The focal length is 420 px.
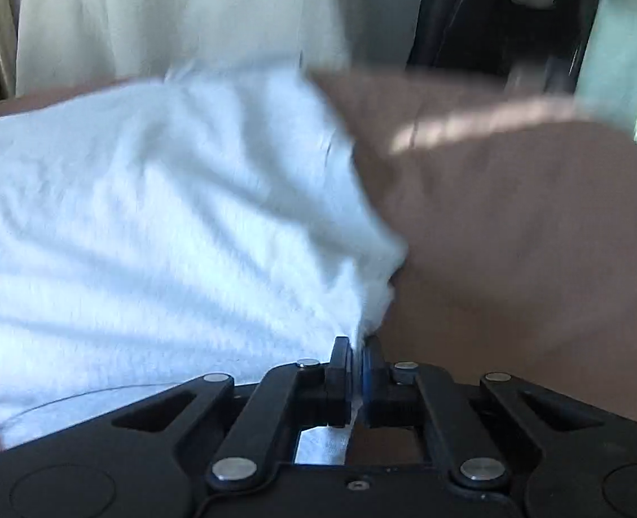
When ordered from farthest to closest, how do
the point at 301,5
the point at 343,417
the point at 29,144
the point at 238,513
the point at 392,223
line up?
the point at 301,5, the point at 29,144, the point at 392,223, the point at 343,417, the point at 238,513

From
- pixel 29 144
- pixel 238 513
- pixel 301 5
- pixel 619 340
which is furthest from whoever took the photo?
pixel 301 5

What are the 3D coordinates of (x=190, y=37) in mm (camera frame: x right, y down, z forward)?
(-250, -413, 698)

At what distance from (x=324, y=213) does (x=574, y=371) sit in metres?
0.21

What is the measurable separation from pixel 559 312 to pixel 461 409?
217mm

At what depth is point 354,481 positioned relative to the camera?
0.189 feet

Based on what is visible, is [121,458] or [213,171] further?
[213,171]

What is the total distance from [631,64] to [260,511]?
0.88 m

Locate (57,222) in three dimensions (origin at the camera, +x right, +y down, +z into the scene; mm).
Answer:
(-235, -31, 328)

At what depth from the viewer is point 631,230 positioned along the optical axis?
30.0 centimetres

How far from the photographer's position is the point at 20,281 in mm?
283

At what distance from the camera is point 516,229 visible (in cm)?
30.8

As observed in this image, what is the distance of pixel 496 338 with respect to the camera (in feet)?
0.78

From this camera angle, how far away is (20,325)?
0.828ft

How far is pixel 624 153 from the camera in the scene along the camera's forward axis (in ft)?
1.30

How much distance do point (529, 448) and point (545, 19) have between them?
2.813ft

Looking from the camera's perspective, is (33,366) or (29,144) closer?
(33,366)

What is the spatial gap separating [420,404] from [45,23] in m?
1.05

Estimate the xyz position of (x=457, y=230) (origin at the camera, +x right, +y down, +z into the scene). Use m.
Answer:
(0.105, -0.022, 0.311)

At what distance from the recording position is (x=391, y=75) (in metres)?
0.56

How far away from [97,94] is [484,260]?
0.56 metres

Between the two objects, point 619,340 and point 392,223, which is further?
point 392,223

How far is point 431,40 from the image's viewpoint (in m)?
0.72
